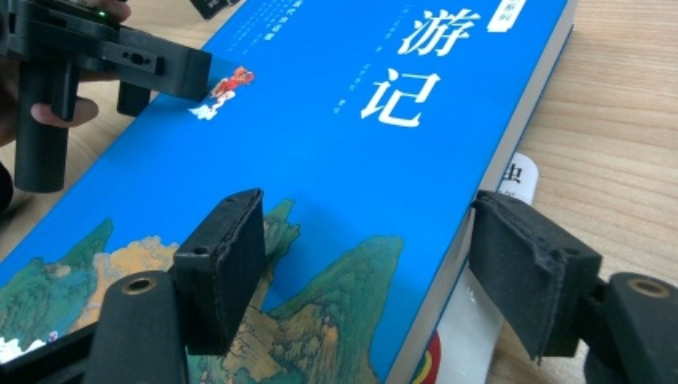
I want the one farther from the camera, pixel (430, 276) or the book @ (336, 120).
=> the book @ (336, 120)
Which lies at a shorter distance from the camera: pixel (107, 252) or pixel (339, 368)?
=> pixel (339, 368)
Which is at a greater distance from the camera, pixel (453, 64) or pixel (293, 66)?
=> pixel (293, 66)
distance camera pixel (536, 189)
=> 13.1 centimeters
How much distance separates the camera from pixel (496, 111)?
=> 9.7 centimeters
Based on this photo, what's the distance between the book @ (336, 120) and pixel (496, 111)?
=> 5.0 centimeters
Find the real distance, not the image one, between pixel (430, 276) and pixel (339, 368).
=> 2.8 centimeters
